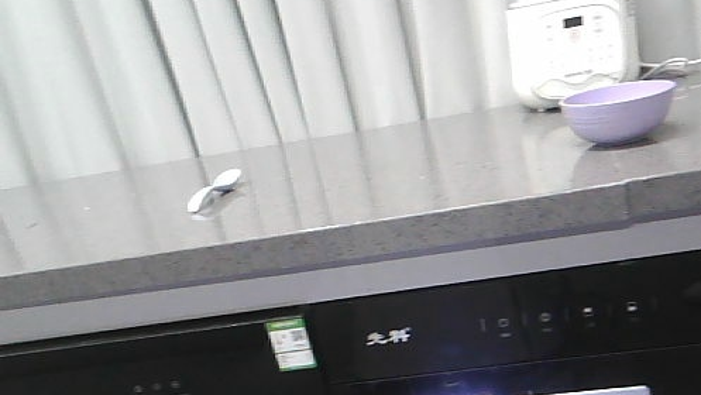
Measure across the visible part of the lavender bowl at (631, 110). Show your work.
Physical span ≈ 11.7 cm
Edges: (568, 124), (670, 103)
Span in the image = √((670 - 568)² + (124 - 103)²) = 104 px
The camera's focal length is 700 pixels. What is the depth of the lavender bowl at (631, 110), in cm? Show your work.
Depth = focal length × physical span / span in the image = 700 × 11.7 / 104 = 78.7 cm
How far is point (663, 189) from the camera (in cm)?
69.6
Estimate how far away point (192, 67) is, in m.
1.35
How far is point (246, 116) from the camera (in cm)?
137.3
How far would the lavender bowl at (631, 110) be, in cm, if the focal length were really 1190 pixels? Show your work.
Depth = focal length × physical span / span in the image = 1190 × 11.7 / 104 = 133.9 cm
